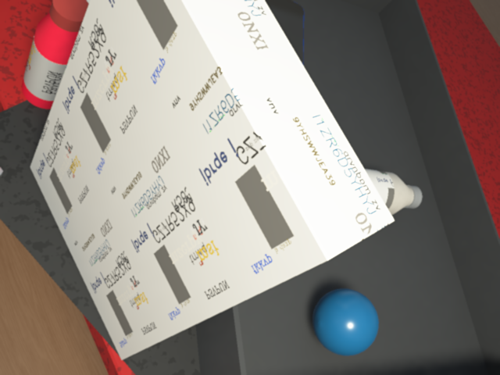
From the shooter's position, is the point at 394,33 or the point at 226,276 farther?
the point at 394,33

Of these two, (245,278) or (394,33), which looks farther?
(394,33)

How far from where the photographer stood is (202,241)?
27.9 centimetres

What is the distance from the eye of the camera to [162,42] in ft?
0.825

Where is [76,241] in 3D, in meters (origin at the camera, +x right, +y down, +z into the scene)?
(-0.145, 0.045, 0.427)

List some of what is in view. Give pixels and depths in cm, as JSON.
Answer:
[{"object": "ball", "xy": [345, 322], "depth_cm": 49.1}, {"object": "bottle", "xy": [52, 51], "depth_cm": 42.4}]

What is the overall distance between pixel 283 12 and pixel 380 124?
215 mm

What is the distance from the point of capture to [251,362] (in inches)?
19.25

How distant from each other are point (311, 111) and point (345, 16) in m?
0.636

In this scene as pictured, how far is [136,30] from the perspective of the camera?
0.873 ft

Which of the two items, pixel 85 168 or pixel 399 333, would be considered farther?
pixel 399 333

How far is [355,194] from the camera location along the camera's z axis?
0.234 m

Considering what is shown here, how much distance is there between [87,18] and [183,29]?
0.095 metres

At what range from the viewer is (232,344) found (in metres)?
0.416

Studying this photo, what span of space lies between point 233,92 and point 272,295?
1.135ft

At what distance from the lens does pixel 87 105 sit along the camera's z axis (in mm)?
335

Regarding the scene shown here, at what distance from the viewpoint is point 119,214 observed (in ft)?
1.146

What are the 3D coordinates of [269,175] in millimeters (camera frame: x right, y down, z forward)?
(9, -5, 221)
